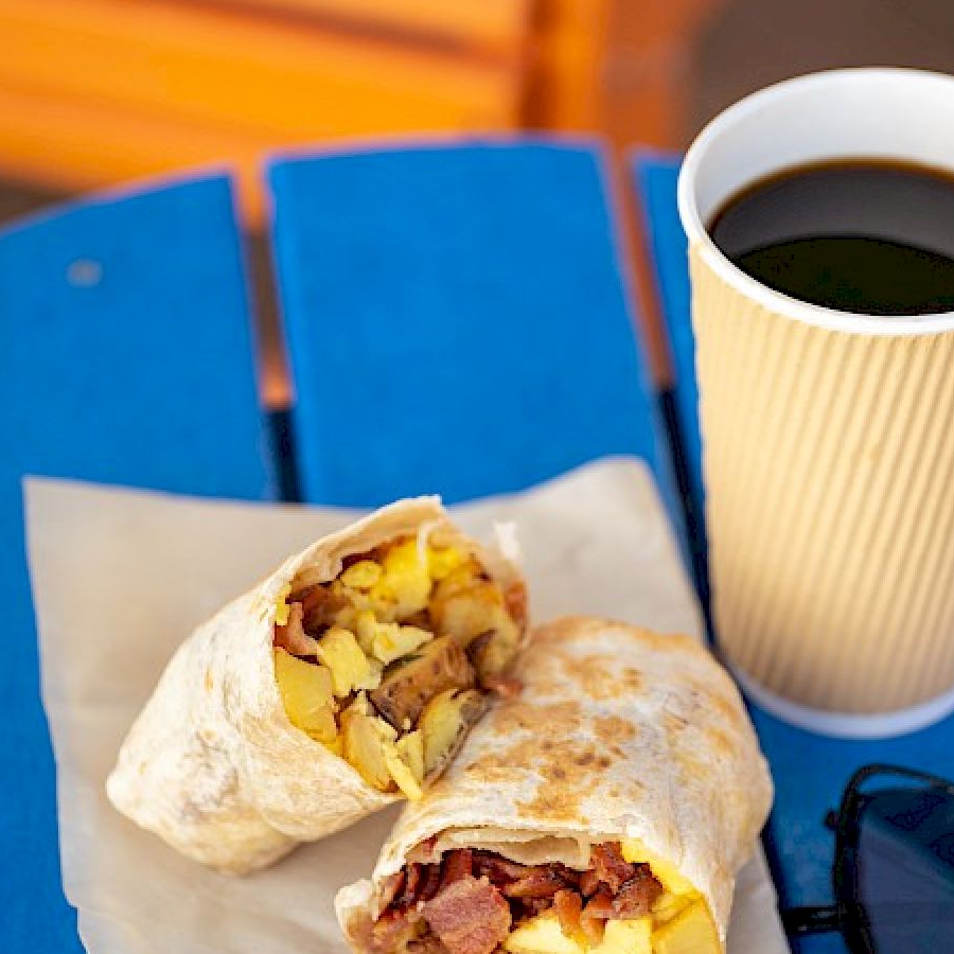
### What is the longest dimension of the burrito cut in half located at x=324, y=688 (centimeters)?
10.0

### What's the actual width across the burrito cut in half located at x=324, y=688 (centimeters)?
5.6

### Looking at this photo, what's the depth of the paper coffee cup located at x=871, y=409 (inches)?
22.9

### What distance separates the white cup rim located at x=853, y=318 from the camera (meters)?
0.560

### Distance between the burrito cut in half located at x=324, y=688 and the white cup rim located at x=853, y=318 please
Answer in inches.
5.4

